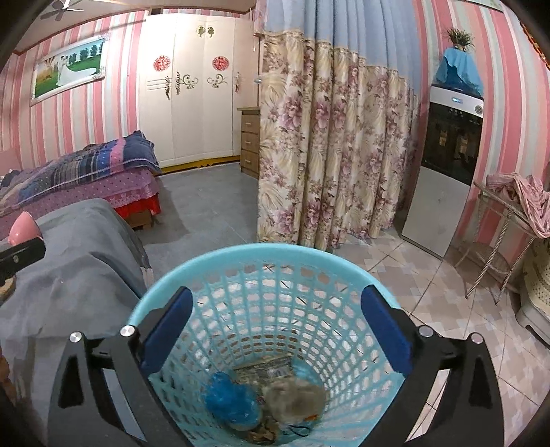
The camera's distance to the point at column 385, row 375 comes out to 0.14 m.
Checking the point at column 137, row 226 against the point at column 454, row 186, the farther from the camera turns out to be the point at column 137, row 226.
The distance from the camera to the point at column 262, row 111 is 0.65 m.
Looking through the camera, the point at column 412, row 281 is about 0.90 m away.
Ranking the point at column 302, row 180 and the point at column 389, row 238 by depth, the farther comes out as the point at column 389, row 238.
